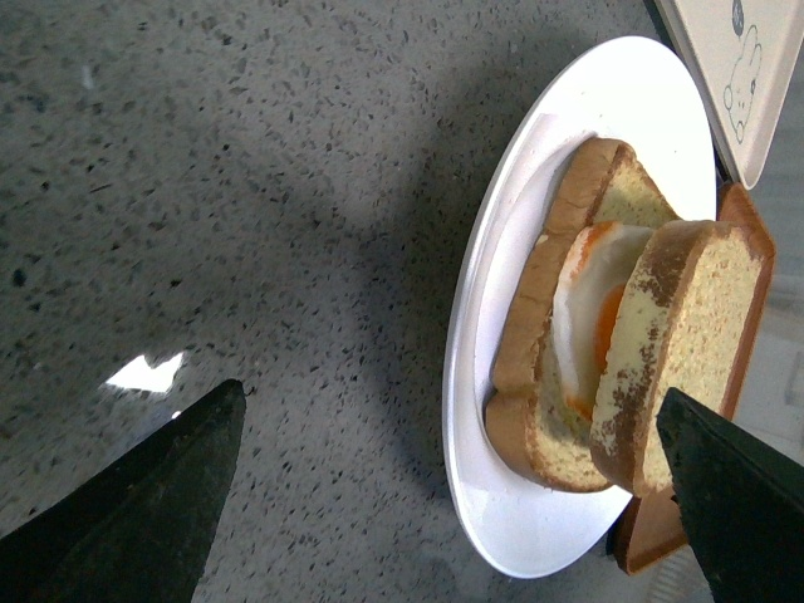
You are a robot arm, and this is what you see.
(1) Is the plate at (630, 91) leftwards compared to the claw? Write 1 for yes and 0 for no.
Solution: 0
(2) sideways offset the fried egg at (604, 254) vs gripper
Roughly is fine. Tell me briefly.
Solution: 7 centimetres to the right, approximately.
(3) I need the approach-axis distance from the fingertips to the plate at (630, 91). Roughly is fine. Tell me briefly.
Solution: 13 centimetres forward.
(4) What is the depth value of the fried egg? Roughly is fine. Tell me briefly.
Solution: Close to 19 centimetres.
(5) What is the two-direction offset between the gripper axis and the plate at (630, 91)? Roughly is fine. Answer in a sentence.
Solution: It's 8 centimetres to the right and 4 centimetres up.
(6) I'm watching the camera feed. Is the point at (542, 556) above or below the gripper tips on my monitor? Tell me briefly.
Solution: The point at (542, 556) appears below the gripper tips in the shot.
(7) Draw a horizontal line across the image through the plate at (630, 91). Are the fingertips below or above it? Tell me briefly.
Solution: The fingertips appear below the plate at (630, 91) in the image.
